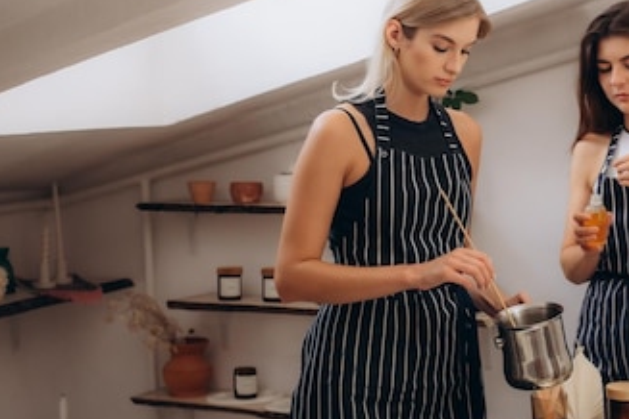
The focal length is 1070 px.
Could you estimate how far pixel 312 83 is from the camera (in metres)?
3.76

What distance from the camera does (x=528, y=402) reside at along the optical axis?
3755mm

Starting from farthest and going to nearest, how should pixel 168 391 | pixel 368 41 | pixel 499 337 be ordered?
pixel 168 391 → pixel 368 41 → pixel 499 337

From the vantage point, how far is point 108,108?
151 inches

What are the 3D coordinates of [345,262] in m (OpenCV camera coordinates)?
(0.07, 0.12, 2.46)

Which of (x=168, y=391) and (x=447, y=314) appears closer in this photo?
(x=447, y=314)

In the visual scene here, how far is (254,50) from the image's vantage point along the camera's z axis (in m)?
3.86

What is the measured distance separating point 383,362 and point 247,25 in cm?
182

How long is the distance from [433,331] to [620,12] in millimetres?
990

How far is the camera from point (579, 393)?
2.29m

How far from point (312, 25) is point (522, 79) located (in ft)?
2.47

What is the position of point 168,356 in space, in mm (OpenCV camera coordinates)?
(-616, 620, 4614)

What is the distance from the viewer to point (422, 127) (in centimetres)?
250

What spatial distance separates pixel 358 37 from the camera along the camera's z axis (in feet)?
11.9

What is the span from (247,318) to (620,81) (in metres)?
2.16

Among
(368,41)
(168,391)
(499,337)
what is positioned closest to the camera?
(499,337)

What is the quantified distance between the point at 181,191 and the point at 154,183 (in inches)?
5.8

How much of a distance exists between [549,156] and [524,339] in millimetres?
1601

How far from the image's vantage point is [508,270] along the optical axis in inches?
147

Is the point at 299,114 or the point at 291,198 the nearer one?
the point at 291,198

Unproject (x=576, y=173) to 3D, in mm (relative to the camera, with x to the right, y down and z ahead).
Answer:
(704, -95, 2859)

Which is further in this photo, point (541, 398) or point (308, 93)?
point (308, 93)

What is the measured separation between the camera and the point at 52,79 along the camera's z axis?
3.58 meters
